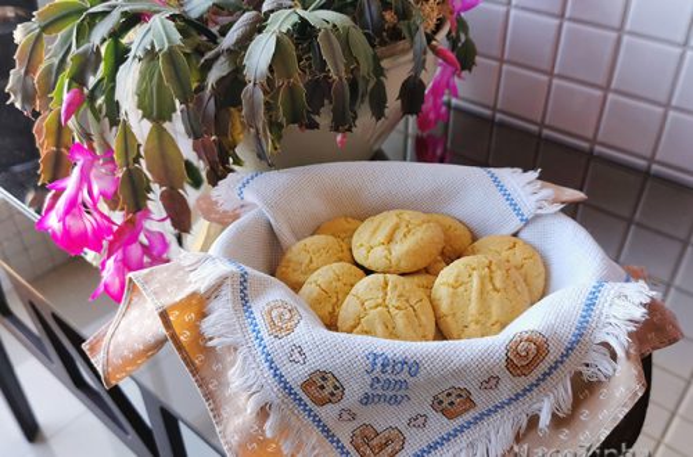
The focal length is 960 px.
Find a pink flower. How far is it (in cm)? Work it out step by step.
Pixel: (81, 202)
Endpoints: (68, 251), (94, 153)
Size in pixels = sqrt((94 - 68)**2 + (251 - 153)**2) = 101 px
Real size ~ 7.0 cm
Depth = focal length * real size / size in pixels = 960 * 7.0 / 101 = 66.5 cm
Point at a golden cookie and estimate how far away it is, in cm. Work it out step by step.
Pixel: (477, 297)
Endpoints: (434, 310), (523, 283)
Size in pixels = sqrt((523 - 434)**2 + (310 - 283)**2) = 93 px
Real size ~ 5.3 cm
Depth = focal length * real size / size in pixels = 960 * 5.3 / 93 = 54.7 cm
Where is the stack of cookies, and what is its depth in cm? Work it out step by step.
Pixel: (412, 276)
Endpoints: (279, 267), (542, 284)
Size in pixels = sqrt((542 - 279)**2 + (284 - 267)**2) = 264 px
Real size ~ 15.5 cm
Depth = focal length * real size / size in pixels = 960 * 15.5 / 264 = 56.4 cm
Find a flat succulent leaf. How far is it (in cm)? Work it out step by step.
Pixel: (164, 158)
Endpoints: (153, 123), (175, 187)
Size in pixels = sqrt((175 - 153)**2 + (187 - 123)**2) = 68 px
Real size ~ 4.1 cm
Depth = focal length * real size / size in pixels = 960 * 4.1 / 68 = 57.9 cm
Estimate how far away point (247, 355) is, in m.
0.511
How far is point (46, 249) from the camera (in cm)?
74.9
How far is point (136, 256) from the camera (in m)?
0.676
